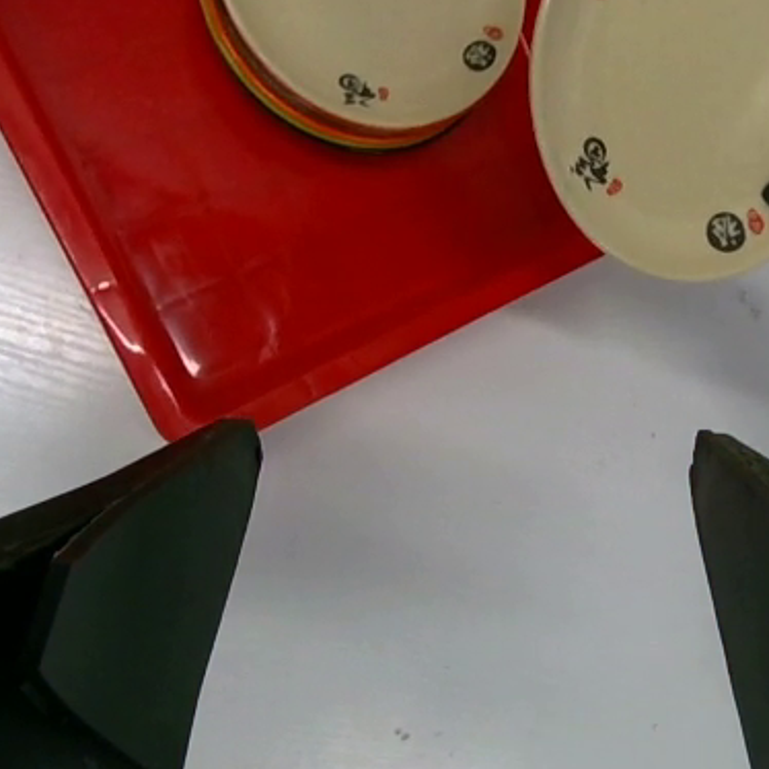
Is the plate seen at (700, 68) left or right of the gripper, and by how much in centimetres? 8.1 right
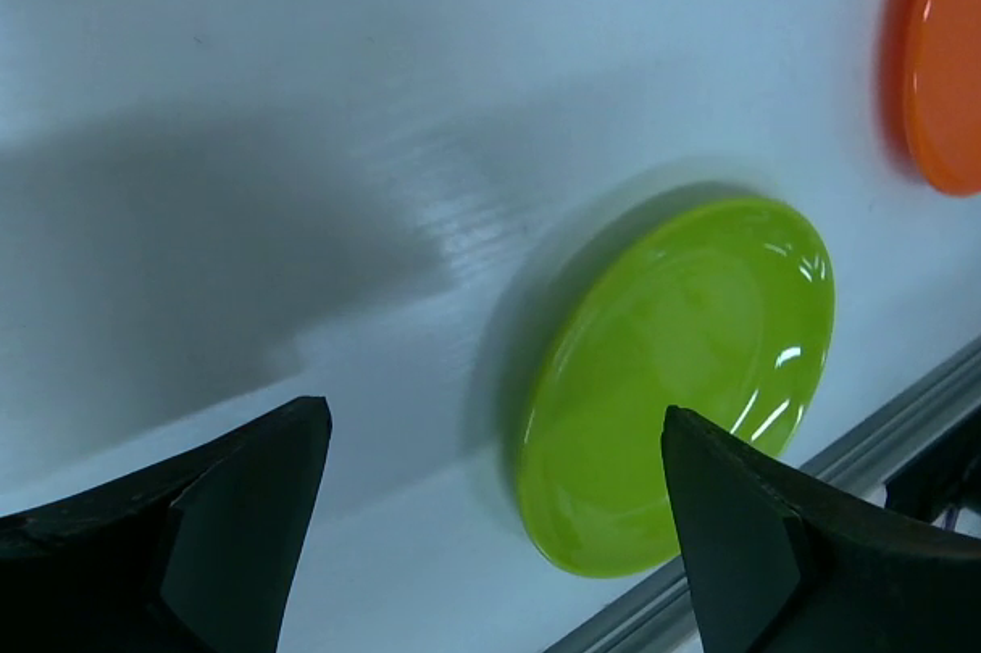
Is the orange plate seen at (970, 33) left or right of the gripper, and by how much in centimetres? 18.9 right
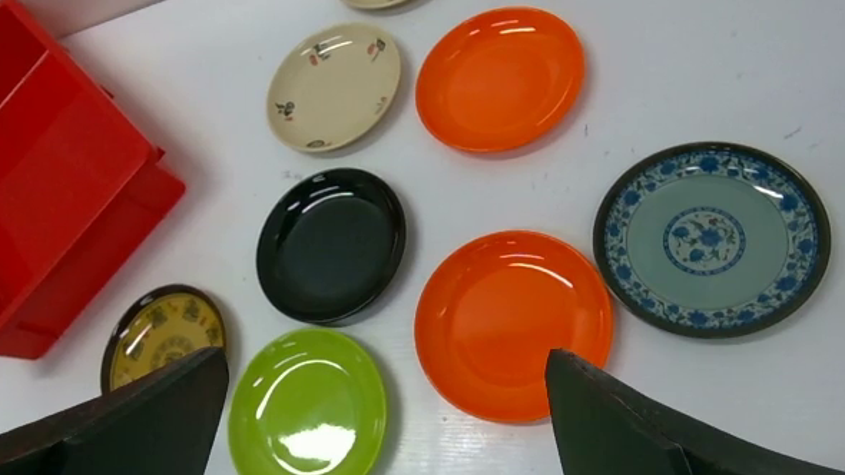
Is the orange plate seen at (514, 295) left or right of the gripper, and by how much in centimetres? 9.1 right
